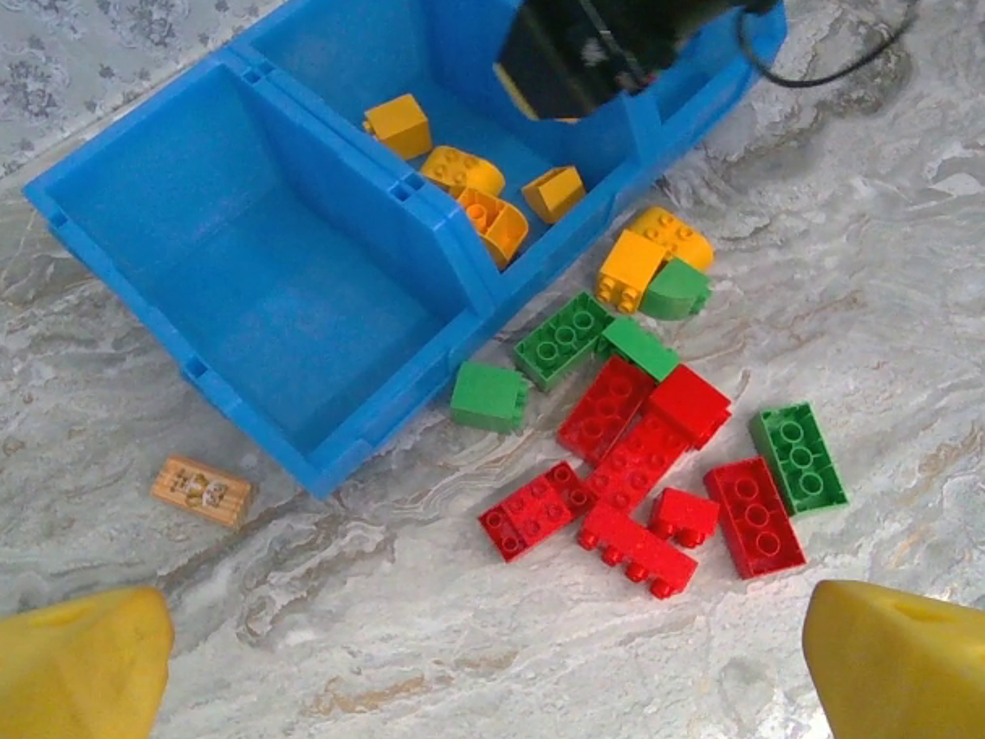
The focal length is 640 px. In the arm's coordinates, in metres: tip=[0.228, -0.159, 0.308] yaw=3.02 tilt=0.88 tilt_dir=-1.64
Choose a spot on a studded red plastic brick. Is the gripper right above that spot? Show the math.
Studded red plastic brick: at (619, 389)
Going straight down, the gripper lands at: (515, 660)
Error right in the picture ~ 0.068 m
Error up in the picture ~ 0.155 m
Picture right, in the arm's axes = (cos(yaw), sin(yaw)) = (cos(3.02), sin(3.02)) = (-0.993, 0.121)
Picture up, in the arm's axes = (-sin(yaw), cos(yaw)) = (-0.121, -0.993)
Move = error right * picture right + error up * picture up = 0.068 * (-0.993, 0.121) + 0.155 * (-0.121, -0.993) = (-0.086, -0.146) m
Goal = tip + move = (0.228, -0.159) + (-0.086, -0.146) = (0.142, -0.305) m
Distance to move = sqrt((-0.086)**2 + (-0.146)**2) = 0.169 m
Lined up (within 0.02 m)? 0.169 >= 0.02, so no
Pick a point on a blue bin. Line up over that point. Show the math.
Blue bin: at (316, 287)
Going straight down, the gripper lands at: (515, 660)
Error right in the picture ~ -0.138 m
Error up in the picture ~ 0.245 m
Picture right, in the arm's axes = (cos(yaw), sin(yaw)) = (cos(3.02), sin(3.02)) = (-0.993, 0.121)
Picture up, in the arm's axes = (-sin(yaw), cos(yaw)) = (-0.121, -0.993)
Move = error right * picture right + error up * picture up = -0.138 * (-0.993, 0.121) + 0.245 * (-0.121, -0.993) = (0.107, -0.260) m
Goal = tip + move = (0.228, -0.159) + (0.107, -0.260) = (0.335, -0.419) m
Distance to move = sqrt(0.107**2 + (-0.260)**2) = 0.281 m
Lined up already (within 0.02 m)? 0.281 >= 0.02, so no
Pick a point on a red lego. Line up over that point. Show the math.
Red lego: at (760, 535)
Going straight down, the gripper lands at: (515, 660)
Error right in the picture ~ 0.140 m
Error up in the picture ~ 0.064 m
Picture right, in the arm's axes = (cos(yaw), sin(yaw)) = (cos(3.02), sin(3.02)) = (-0.993, 0.121)
Picture up, in the arm's axes = (-sin(yaw), cos(yaw)) = (-0.121, -0.993)
Move = error right * picture right + error up * picture up = 0.140 * (-0.993, 0.121) + 0.064 * (-0.121, -0.993) = (-0.147, -0.047) m
Goal = tip + move = (0.228, -0.159) + (-0.147, -0.047) = (0.081, -0.206) m
Distance to move = sqrt((-0.147)**2 + (-0.047)**2) = 0.154 m
Lined up already (within 0.02 m)? 0.154 >= 0.02, so no
